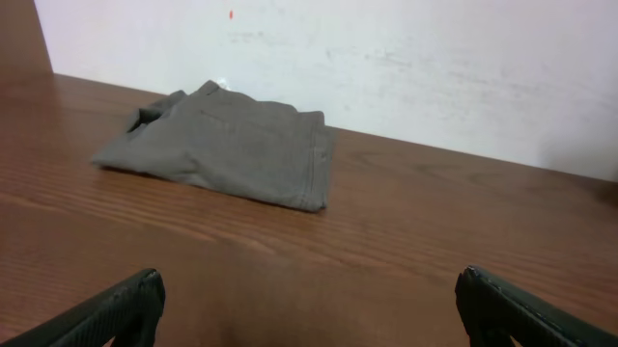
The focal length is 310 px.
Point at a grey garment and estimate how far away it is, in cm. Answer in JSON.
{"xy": [219, 141], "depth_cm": 42.5}
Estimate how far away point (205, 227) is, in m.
0.33
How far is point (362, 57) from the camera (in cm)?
54.1
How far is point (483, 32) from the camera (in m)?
0.50
